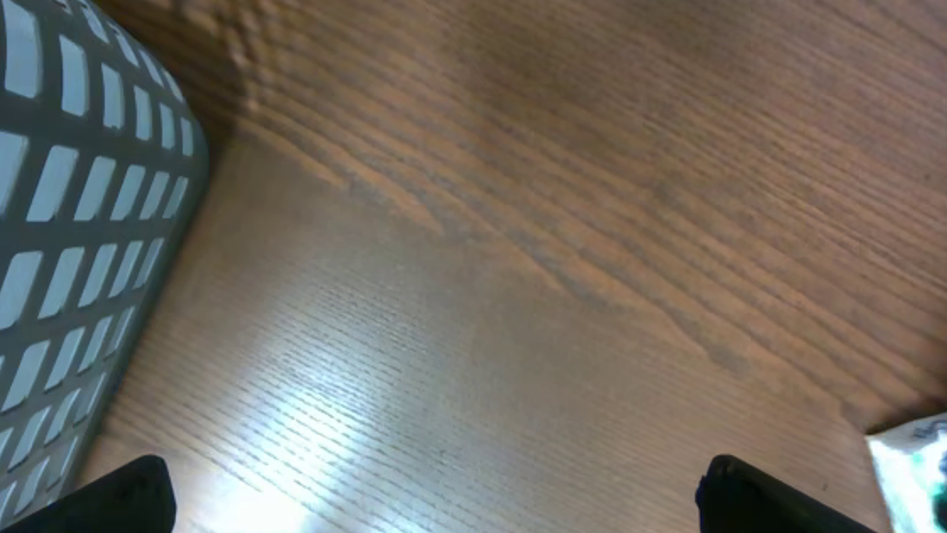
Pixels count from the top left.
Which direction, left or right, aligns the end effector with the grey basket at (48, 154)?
left
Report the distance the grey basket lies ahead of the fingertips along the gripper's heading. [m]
0.084
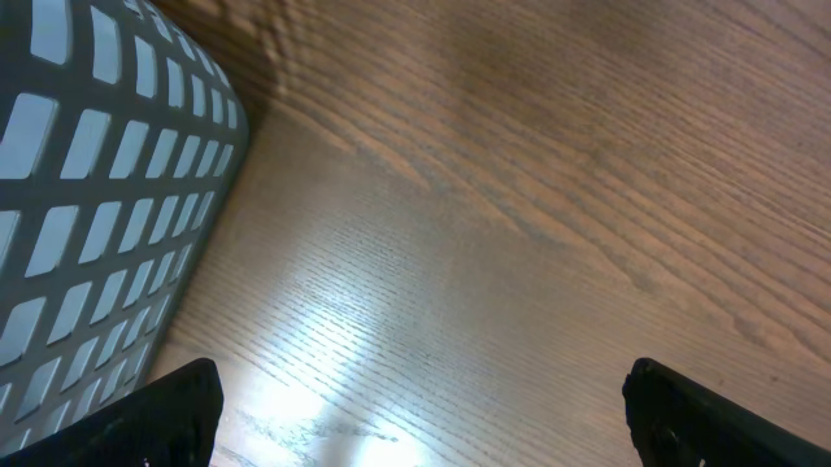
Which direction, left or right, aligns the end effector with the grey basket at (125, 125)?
left
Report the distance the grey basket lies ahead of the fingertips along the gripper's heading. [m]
0.084
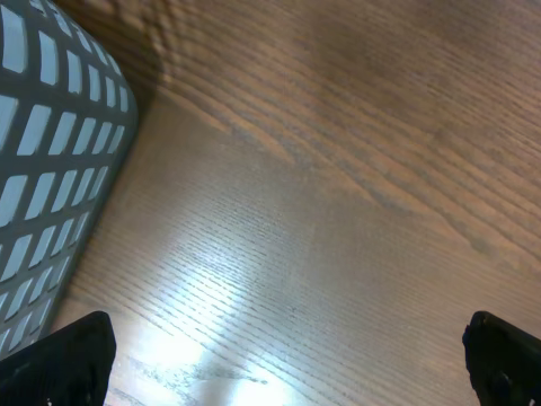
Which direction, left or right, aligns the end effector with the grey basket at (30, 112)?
left
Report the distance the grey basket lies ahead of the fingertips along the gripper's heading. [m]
0.085
